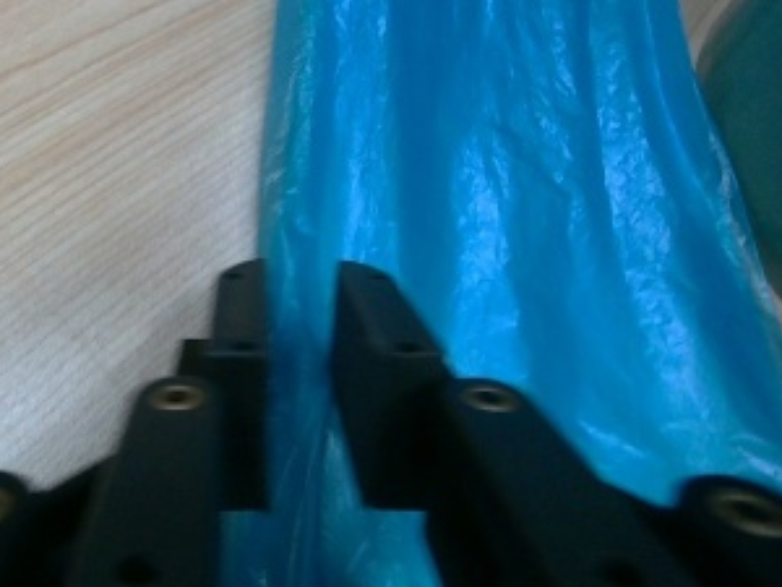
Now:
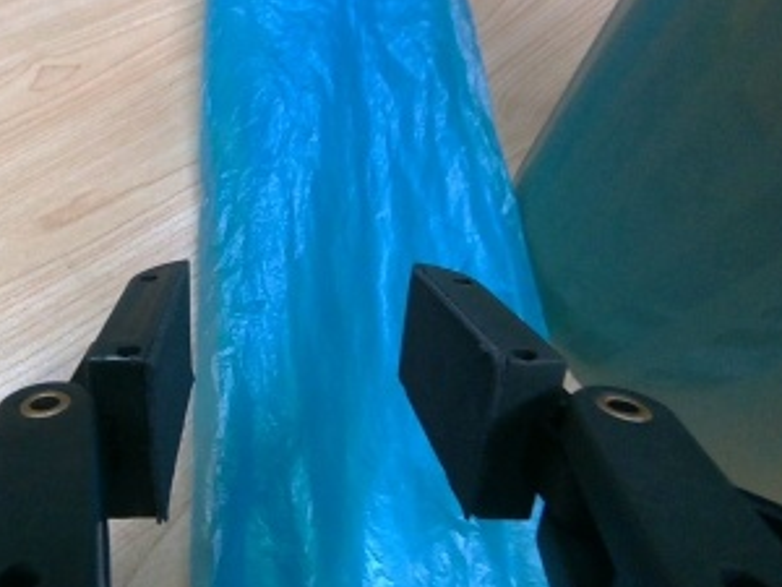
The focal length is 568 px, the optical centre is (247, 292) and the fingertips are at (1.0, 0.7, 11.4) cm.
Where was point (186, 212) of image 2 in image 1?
[86, 97]
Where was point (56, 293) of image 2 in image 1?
out of view
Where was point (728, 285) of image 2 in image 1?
out of view
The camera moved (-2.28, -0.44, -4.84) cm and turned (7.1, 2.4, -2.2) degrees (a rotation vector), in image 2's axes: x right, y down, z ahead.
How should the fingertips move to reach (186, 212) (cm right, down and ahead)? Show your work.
Match in image 1: (86, 97)
Lens distortion: small
With the camera's turn undone = (86, 97) rotated by (-7.1, -2.4, 2.2) degrees = (72, 165)
Disparity in x = 72 - 186 = -114 px
Pixels from centre = 72 - 247 = -175 px
Depth = (focal length × move right - pixels from centre × move ahead) / disparity = (568 × (-2.28) - (-175) × (-4.84)) / (-114) = (-1295.04 - 847) / (-114) = -2142.04 / (-114) = 18.8 cm
Right of the camera = (x - centre x) × depth / focal length = (186 - 247) × 18.8 / 568 = -2.0 cm
Down from the camera = (y - centre y) × depth / focal length = (212 - 292) × 18.8 / 568 = -2.6 cm
Offset = (right, down, depth) - fingertips = (-2.0, -2.6, 18.8) - (1.0, 0.7, 11.4) = (-3.0, -3.3, 7.4) cm
Between the fingers? no
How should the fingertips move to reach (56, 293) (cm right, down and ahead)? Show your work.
Match in image 1: out of view, so can't triangulate
Depth ≈ 16.6 cm
Right of the camera = (x - centre x) × depth / focal length = (56 - 247) × 16.6 / 568 = -5.6 cm
Down from the camera = (y - centre y) × depth / focal length = (293 - 292) × 16.6 / 568 = 0.0 cm
Offset = (right, down, depth) - fingertips = (-5.6, 0.0, 16.6) - (1.0, 0.7, 11.4) = (-6.6, -0.7, 5.2) cm
Between the fingers? no
